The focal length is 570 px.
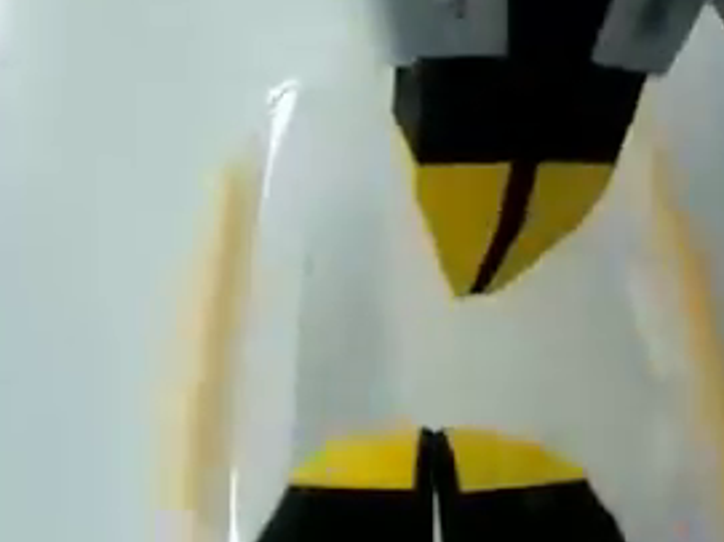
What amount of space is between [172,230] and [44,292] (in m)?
0.080

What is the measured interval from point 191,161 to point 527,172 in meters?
0.222

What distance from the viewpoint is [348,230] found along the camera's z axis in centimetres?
25.9

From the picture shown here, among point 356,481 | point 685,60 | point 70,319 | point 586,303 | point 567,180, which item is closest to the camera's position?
point 356,481

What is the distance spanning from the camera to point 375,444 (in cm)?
10.5

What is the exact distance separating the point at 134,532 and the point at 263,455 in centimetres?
6.7

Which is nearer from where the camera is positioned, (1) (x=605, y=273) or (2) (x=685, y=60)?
(1) (x=605, y=273)

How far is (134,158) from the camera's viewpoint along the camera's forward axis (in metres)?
0.298

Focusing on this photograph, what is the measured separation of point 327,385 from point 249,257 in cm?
7.2

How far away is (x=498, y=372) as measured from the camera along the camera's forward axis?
0.218 m

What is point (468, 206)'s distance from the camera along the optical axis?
116 mm

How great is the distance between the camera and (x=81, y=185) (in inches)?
11.59

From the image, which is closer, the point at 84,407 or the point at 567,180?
the point at 567,180

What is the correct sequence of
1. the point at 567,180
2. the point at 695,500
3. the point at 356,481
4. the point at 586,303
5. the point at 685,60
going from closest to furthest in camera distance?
the point at 356,481 < the point at 567,180 < the point at 695,500 < the point at 586,303 < the point at 685,60

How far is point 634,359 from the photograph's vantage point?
21.2 cm

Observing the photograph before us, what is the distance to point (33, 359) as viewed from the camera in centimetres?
24.4

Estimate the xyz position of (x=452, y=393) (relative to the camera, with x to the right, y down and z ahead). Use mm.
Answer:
(35, 49, 217)

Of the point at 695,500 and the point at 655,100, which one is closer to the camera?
the point at 695,500

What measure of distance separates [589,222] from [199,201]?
19.1 centimetres

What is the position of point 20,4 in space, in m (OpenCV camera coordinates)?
(-0.336, -0.231, 0.419)

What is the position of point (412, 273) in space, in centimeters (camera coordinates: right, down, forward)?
(2.2, 0.1, 24.5)

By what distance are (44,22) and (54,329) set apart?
0.976 ft

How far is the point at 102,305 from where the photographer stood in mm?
255
